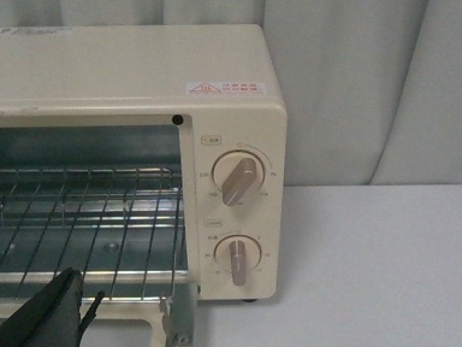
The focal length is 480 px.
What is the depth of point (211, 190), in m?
0.341
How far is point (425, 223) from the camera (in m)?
0.533
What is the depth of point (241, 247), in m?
0.367
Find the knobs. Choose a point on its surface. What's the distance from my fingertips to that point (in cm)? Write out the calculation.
Where the fingertips would meet: pixel (256, 271), depth ≈ 10.0 cm
Knobs: pixel (241, 180), depth ≈ 32.6 cm
Ahead = object depth − fingertip depth = 32.6 − 10.0 = 22.6 cm
Right of the fingertips ≈ 0.8 cm
Down from the fingertips ≈ -1.1 cm
Total distance = √(ahead² + right² + down²) = √(22.6² + 0.8² + (-1.1)²) = 22.6 cm
